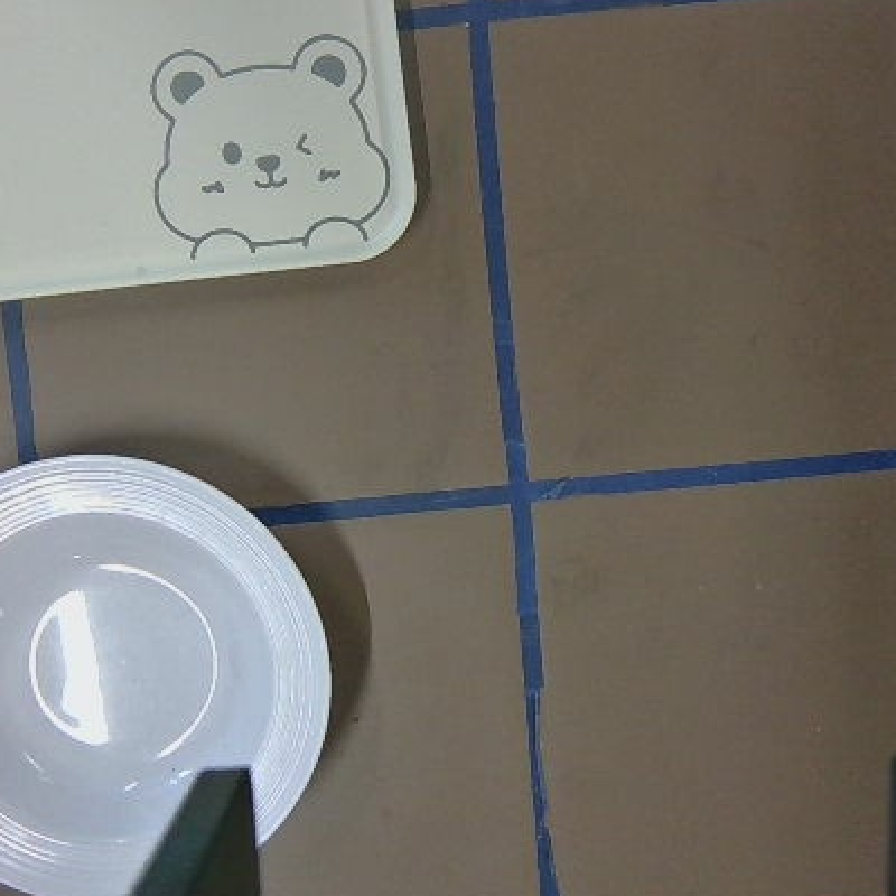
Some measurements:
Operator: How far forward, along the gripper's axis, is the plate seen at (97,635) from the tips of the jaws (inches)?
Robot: 14.1 in
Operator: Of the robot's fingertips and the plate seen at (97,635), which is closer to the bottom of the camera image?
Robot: the robot's fingertips
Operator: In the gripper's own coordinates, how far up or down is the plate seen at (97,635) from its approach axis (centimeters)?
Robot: 9.6 cm down
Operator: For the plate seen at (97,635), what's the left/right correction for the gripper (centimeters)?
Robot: 21.1 cm left
